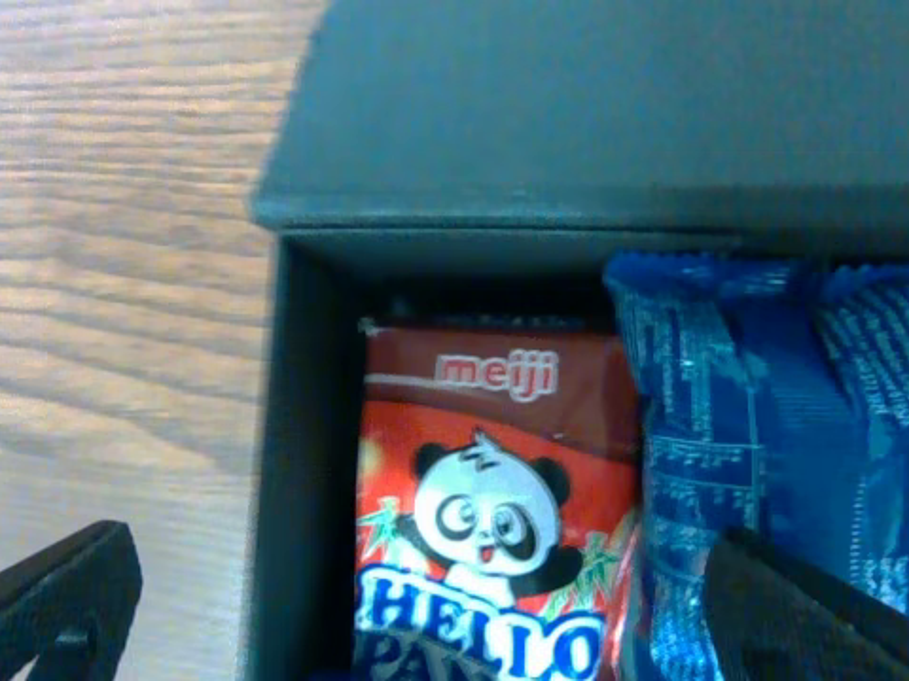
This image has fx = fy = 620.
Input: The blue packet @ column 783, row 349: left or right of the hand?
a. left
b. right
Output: b. right
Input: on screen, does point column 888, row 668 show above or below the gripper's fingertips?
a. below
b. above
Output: a. below
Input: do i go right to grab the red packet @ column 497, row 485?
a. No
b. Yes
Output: b. Yes
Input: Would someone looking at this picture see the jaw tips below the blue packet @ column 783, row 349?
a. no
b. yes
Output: b. yes
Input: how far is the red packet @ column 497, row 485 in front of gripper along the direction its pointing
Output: 2.2 centimeters
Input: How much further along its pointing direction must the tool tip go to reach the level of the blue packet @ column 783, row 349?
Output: 1.7 centimeters
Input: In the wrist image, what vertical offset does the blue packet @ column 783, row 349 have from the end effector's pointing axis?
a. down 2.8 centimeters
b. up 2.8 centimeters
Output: b. up 2.8 centimeters
